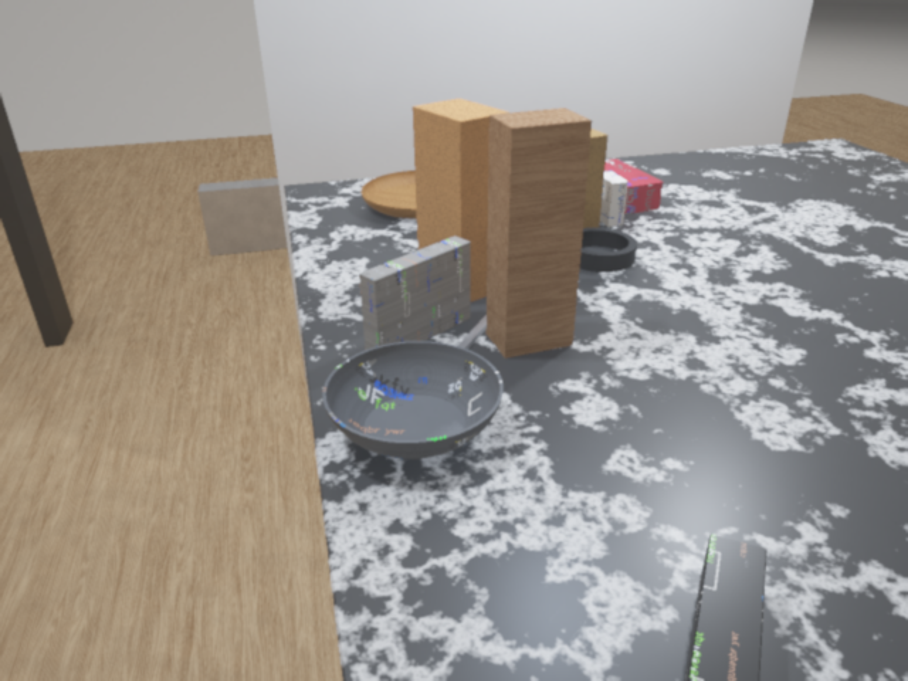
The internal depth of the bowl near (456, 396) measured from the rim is 0.04 m.
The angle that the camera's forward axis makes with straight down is 60 degrees.
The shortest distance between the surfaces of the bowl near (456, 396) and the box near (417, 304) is 0.04 m.
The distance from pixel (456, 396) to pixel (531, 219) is 0.18 m.
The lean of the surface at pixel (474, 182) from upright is 0 degrees.
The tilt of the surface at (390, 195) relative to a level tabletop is 1 degree.
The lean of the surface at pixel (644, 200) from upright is 0 degrees.
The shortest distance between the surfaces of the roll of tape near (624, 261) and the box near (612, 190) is 0.07 m.
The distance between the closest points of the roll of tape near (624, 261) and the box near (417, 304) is 0.20 m.
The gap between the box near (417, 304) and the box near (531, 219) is 0.04 m.
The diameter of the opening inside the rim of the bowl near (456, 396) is 0.15 m.
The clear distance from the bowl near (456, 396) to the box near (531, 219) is 0.07 m.
